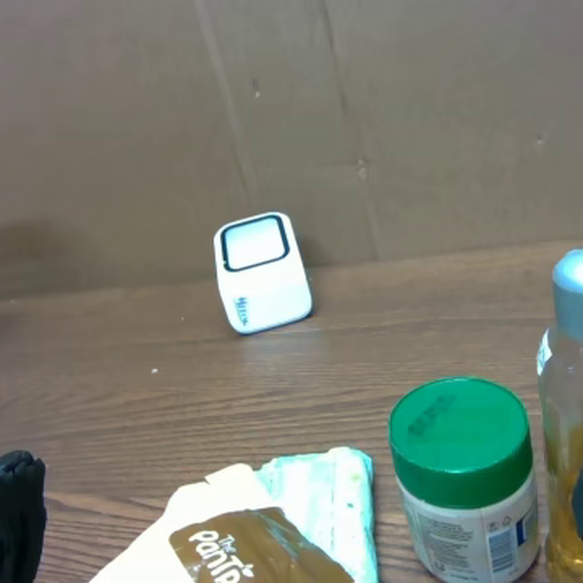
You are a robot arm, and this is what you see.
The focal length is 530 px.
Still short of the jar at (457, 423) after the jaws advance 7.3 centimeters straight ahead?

Yep.

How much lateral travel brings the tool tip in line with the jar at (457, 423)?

6.1 centimeters to the right.

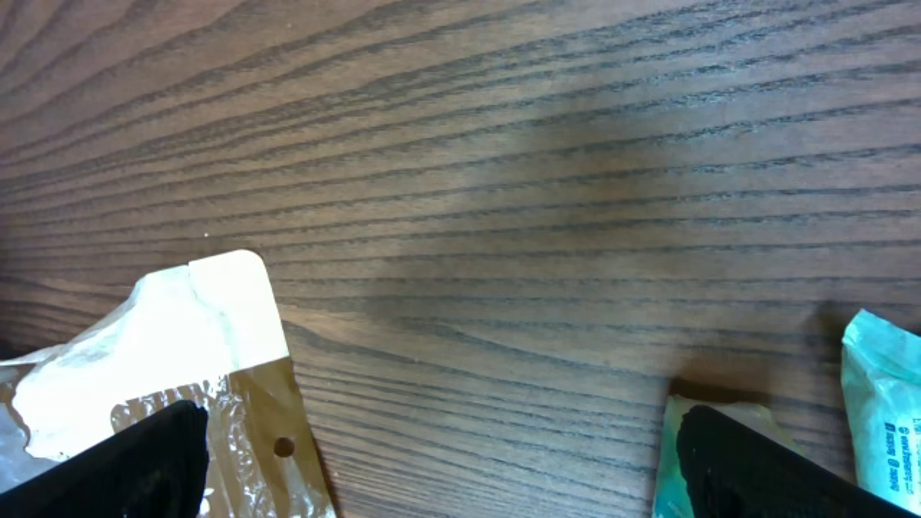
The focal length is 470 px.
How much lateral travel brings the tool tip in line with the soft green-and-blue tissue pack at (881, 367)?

9.2 centimeters to the right.

